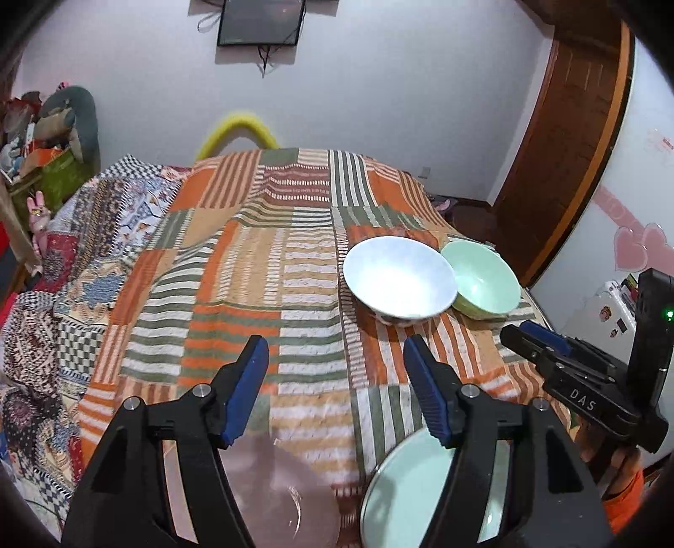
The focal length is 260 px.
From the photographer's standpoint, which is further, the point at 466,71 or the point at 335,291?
the point at 466,71

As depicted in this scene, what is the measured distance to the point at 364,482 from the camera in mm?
187

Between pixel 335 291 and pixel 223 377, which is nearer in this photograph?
pixel 223 377

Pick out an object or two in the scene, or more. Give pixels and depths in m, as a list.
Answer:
- quilted worktop (261, 270): 0.354 m

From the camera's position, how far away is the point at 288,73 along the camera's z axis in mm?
1046

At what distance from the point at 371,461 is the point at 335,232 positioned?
34.9 centimetres

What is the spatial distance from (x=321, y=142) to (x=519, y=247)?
1.742m

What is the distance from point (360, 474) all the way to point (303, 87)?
1523 mm

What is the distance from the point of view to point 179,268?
340mm

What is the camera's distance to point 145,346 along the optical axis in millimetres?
254

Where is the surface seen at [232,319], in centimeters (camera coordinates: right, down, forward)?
(-13.0, 5.7, 29.6)

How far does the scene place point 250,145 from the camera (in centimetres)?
127.5

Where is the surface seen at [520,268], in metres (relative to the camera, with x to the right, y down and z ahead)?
(1.427, -0.029, 1.671)

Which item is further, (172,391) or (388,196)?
(388,196)

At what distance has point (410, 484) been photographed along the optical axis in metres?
0.184

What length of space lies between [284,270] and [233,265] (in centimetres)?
7.5

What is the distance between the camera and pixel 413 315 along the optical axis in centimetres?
25.9

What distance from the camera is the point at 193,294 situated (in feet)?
1.010
